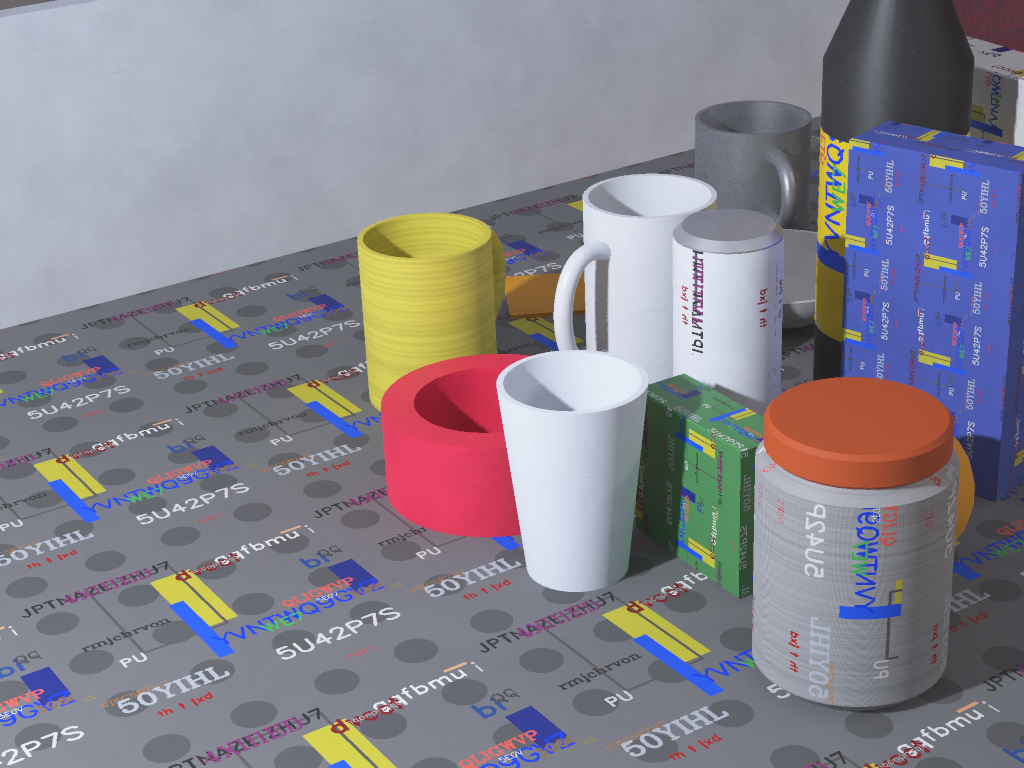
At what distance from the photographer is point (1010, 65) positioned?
0.994 meters

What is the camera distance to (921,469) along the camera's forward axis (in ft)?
2.364

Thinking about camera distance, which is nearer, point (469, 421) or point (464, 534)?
point (464, 534)

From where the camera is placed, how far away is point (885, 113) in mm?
936

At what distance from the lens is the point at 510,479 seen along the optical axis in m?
0.893

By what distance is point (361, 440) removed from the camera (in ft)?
3.298

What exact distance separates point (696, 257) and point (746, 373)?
0.063m

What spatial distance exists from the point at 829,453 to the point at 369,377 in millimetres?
380

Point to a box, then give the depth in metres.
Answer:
(941, 283), 0.894 metres

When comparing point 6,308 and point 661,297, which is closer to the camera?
point 661,297

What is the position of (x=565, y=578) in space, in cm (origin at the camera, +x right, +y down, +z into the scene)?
(2.4, 8.8, 85.3)

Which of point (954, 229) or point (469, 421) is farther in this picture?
point (469, 421)

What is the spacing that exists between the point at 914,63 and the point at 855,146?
0.061 m

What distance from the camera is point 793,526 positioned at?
0.735m

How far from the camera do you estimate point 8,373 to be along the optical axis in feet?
3.619

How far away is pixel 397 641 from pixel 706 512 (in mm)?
151

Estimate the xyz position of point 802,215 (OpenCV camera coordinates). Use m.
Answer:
(0.193, -0.112, 1.248)

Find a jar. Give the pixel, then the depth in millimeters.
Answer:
[854, 542], 725 millimeters

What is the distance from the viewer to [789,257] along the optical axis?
1178mm
